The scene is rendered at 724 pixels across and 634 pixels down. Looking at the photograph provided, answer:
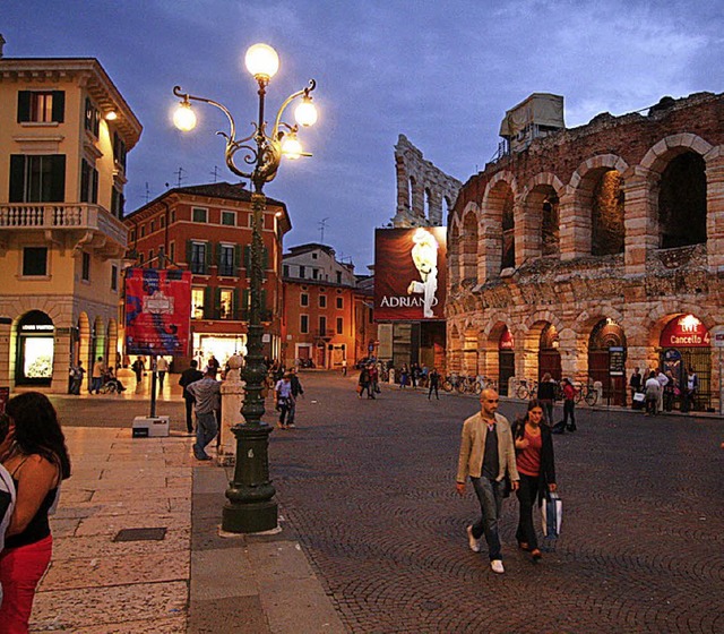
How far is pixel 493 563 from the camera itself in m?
6.14

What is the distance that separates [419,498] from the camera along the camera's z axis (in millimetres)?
9242

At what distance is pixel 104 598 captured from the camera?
5.36m

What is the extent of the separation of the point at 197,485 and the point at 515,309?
942 inches

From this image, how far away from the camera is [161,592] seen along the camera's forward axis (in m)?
5.51

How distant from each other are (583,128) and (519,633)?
87.2 feet

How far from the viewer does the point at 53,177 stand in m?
28.0

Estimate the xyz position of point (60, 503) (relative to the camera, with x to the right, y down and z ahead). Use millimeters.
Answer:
(-3676, 2269, 8336)

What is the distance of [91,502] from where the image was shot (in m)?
8.63

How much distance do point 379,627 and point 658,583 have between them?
103 inches

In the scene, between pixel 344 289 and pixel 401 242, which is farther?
pixel 344 289

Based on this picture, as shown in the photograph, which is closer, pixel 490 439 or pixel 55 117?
pixel 490 439

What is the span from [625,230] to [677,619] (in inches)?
1000

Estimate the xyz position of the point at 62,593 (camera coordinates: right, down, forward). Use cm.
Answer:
(-238, 220, 544)

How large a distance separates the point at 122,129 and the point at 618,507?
3202 centimetres

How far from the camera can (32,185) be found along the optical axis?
91.9ft

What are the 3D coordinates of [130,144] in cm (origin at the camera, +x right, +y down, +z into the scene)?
(-1230, -917, 3634)

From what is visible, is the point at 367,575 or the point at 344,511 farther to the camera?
the point at 344,511

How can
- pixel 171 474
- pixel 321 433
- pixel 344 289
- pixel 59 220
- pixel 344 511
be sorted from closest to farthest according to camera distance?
pixel 344 511, pixel 171 474, pixel 321 433, pixel 59 220, pixel 344 289

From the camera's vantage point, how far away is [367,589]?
5.73 metres

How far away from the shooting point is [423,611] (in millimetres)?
5230

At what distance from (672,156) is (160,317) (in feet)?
64.1

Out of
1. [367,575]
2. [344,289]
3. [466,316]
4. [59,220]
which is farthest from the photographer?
[344,289]
